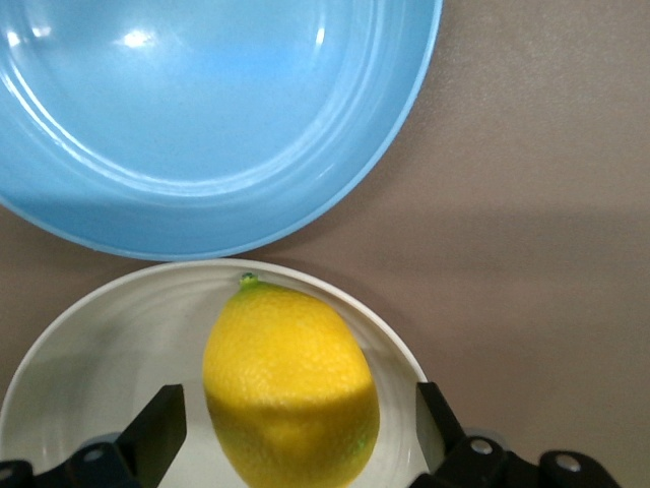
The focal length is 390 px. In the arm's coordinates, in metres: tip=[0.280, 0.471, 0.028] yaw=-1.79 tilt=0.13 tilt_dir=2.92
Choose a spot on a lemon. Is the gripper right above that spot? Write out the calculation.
Lemon: pixel (288, 382)
Going straight down, the gripper lands at: (301, 388)
Gap right in the image ≈ -0.002 m
Gap up in the image ≈ 0.019 m
Image right, in the arm's axes = (cos(yaw), sin(yaw)) = (cos(-1.79), sin(-1.79)) = (-0.217, -0.976)
Image up, in the arm's axes = (-sin(yaw), cos(yaw)) = (0.976, -0.217)
Move = gap right * image right + gap up * image up = -0.002 * (-0.217, -0.976) + 0.019 * (0.976, -0.217) = (0.019, -0.002) m
Goal = tip + move = (0.280, 0.471) + (0.019, -0.002) = (0.299, 0.469) m
Distance to move = sqrt(0.019^2 + (-0.002)^2) = 0.019 m
Lined up (within 0.02 m)? 0.019 < 0.02, so yes
